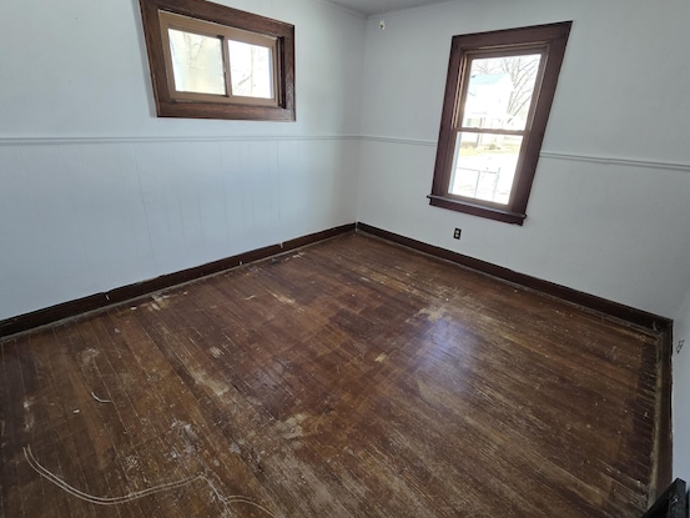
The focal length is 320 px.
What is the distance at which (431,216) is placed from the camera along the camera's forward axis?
3.46 meters

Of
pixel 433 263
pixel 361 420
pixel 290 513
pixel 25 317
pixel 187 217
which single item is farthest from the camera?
pixel 433 263

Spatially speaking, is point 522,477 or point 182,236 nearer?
point 522,477

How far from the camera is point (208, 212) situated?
2.80 m

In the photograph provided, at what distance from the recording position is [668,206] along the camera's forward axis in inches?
84.7

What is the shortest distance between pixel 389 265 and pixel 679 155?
2.28 meters

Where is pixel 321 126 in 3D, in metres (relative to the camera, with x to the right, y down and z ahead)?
(-0.25, -1.41, 3.37)

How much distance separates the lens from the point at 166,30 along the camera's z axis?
2.19 m

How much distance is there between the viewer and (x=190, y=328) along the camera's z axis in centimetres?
224

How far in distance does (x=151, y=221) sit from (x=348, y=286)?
1649 mm

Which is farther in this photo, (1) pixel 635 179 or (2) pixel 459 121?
(2) pixel 459 121

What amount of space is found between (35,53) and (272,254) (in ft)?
7.15

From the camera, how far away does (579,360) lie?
2076 mm

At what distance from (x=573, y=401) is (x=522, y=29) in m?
2.69

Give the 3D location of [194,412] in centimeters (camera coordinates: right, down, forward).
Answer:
(-74, 75, 164)

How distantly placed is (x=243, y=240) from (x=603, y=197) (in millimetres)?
3044

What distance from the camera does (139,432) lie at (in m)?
1.54

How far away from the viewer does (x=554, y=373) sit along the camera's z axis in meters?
1.96

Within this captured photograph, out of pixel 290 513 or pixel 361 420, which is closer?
pixel 290 513

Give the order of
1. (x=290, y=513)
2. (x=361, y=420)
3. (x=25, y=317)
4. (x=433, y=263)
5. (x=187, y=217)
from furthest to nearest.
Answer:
(x=433, y=263) > (x=187, y=217) > (x=25, y=317) > (x=361, y=420) > (x=290, y=513)

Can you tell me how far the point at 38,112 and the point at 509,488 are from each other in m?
3.10

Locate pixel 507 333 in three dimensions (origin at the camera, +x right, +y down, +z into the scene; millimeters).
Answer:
(1166, 531, 2309)

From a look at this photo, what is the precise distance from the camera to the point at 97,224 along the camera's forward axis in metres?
2.25
